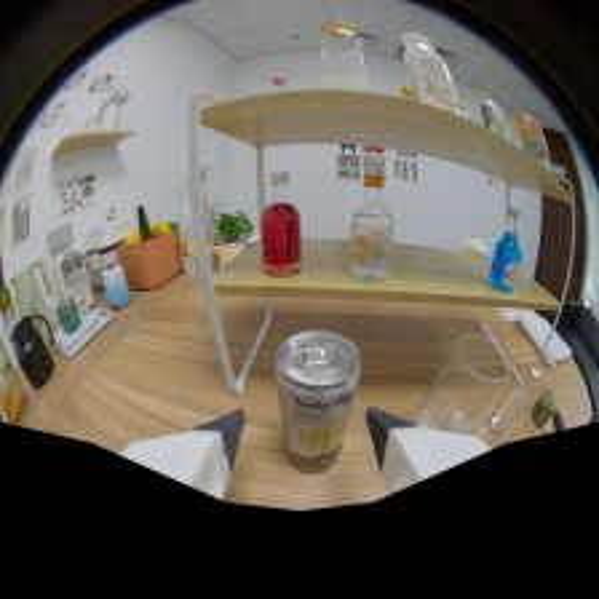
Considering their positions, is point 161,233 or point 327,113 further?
point 161,233

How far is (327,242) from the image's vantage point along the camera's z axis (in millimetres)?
364

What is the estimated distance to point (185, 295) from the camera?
567 millimetres

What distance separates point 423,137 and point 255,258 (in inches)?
10.14

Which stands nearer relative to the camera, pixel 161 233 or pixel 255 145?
pixel 255 145

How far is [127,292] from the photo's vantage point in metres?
0.514

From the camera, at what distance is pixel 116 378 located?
0.284m

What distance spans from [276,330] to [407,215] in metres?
1.851

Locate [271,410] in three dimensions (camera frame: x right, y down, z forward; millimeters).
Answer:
(-35, 135, 265)

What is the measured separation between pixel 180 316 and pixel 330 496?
0.449 m

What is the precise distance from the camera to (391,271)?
0.777ft

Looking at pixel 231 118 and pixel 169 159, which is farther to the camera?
pixel 169 159

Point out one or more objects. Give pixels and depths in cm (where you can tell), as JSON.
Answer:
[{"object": "clear glass bottle", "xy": [370, 242]}, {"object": "wooden table", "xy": [148, 389], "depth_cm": 27.8}, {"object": "white-framed wooden shelf", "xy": [402, 121], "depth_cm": 15.1}, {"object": "empty clear glass cup", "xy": [471, 386]}, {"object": "orange pot", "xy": [151, 258], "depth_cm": 55.8}, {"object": "blue bottle", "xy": [506, 260]}]

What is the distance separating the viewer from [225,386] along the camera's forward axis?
0.981ft

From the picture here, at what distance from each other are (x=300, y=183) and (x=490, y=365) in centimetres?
194.7

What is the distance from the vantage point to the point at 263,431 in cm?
23.6

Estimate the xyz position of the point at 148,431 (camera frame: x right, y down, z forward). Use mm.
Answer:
(-190, 165, 212)

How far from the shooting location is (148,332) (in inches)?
16.14
